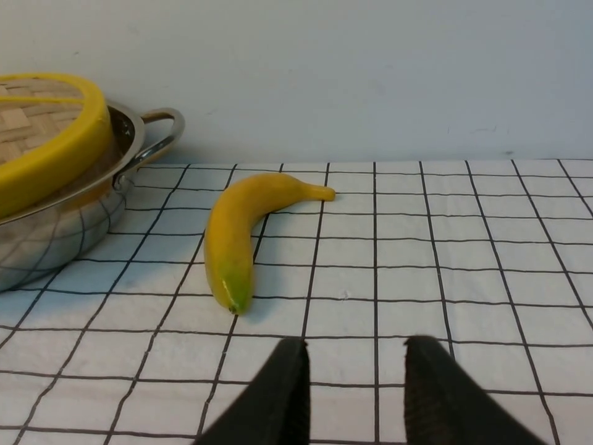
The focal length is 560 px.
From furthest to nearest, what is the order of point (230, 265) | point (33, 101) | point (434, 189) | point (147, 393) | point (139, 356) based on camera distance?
point (434, 189)
point (33, 101)
point (230, 265)
point (139, 356)
point (147, 393)

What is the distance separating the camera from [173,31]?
0.534m

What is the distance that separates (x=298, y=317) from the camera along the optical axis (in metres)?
0.385

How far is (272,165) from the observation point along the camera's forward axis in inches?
23.14

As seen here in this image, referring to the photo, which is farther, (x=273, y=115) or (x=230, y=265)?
(x=273, y=115)

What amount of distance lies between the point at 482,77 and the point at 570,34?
8.5 centimetres

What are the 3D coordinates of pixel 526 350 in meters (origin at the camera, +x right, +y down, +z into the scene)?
(0.146, 0.081, 0.345)

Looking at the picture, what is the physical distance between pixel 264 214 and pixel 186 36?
186 millimetres

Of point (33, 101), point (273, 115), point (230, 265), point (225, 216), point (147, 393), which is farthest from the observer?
point (273, 115)

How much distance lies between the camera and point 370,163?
0.581m

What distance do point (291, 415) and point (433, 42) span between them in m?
0.489

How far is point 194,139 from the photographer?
1.945 feet

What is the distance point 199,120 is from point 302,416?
51.0cm

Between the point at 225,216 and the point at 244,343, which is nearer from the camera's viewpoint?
the point at 244,343

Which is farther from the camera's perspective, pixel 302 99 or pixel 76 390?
pixel 302 99

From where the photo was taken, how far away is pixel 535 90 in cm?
53.3

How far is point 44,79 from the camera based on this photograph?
1.681 feet

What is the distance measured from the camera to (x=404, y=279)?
41.3 cm

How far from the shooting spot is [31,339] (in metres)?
0.383

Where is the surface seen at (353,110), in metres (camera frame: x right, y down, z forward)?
(0.057, -0.112, 0.560)

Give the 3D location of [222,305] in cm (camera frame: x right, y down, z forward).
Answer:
(-5.1, 5.7, 39.0)

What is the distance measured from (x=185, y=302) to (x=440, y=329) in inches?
7.04

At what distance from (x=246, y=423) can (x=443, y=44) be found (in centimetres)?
49.7
